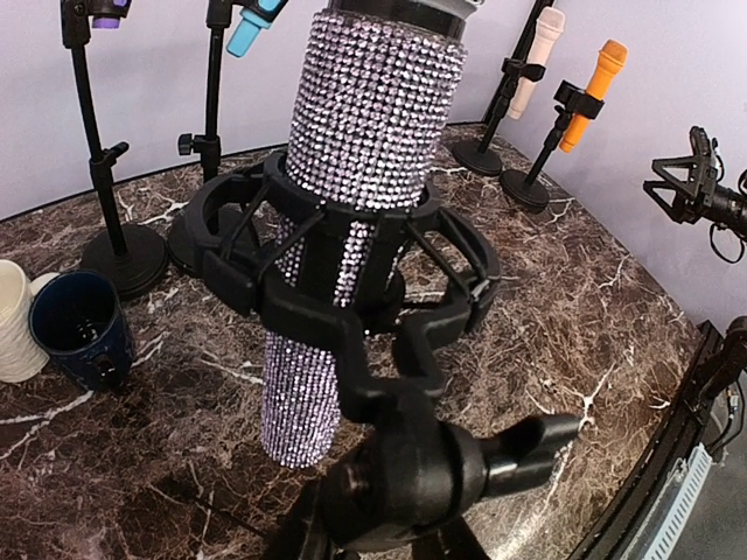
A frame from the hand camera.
<question>If the robot visits the glittery microphone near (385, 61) first and then the cream mug near (21, 356), which way does it travel between them, right or left?</question>
<answer>left</answer>
<question>With one ping from a sonar on the camera, would it pick up the echo off the blue mug near (78, 326) before the one off the glittery microphone?</question>
<answer>no</answer>
<question>Would the horizontal pixel coordinate of the centre be smaller than that of the cream mug near (21, 356)?</question>
<answer>no</answer>
<question>Going to the blue mug near (78, 326) after the glittery microphone, would the gripper head right or left?</question>
<answer>left</answer>
<question>Scanning the photo from top to bottom, which of the glittery microphone or the cream mug near (21, 356) would you reach last?</question>
<answer>the cream mug</answer>
<question>If a right-to-left scan line sweeps across the photo, does it pass the gripper after or before the blue mug near (78, 326)?</question>
<answer>before</answer>
